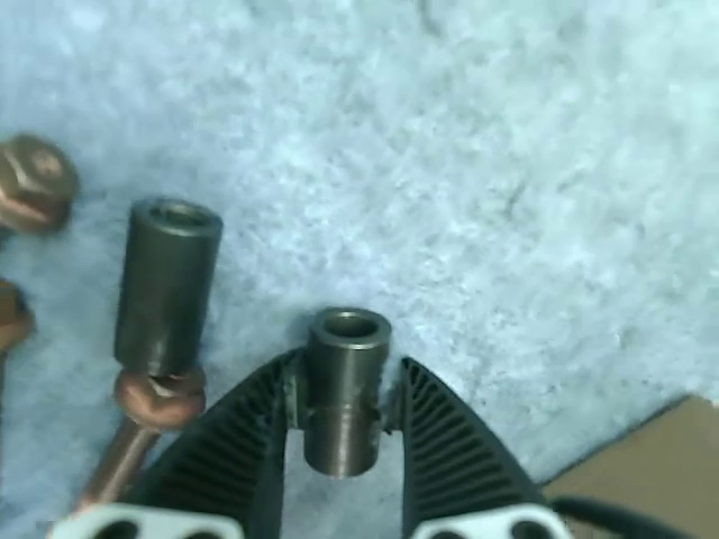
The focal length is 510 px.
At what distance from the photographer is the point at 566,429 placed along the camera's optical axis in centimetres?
13.4

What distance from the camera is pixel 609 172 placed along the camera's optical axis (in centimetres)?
11.0

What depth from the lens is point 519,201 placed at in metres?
0.111

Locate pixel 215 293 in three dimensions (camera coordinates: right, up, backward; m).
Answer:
(-0.037, -0.005, -0.118)

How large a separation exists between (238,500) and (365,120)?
0.074 meters

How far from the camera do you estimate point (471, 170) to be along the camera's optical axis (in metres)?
0.109

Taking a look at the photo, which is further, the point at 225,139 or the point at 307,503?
the point at 307,503

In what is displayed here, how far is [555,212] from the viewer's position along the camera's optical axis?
0.369 ft

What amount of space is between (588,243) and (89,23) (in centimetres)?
11.2

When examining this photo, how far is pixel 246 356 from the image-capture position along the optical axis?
12.4cm

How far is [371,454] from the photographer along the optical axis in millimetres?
115

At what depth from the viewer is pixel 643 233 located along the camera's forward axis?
0.377ft

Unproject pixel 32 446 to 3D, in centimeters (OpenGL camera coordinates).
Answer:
(-8.9, -4.6, -13.3)

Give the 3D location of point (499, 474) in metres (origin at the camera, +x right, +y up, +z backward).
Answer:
(0.021, -0.035, -0.086)

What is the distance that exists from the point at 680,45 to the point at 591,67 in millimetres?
18

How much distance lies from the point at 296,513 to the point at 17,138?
4.49 inches

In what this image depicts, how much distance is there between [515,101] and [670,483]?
0.303 feet

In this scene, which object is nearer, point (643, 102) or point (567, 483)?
point (643, 102)

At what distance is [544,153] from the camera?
0.108 meters

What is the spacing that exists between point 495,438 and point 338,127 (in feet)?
0.224
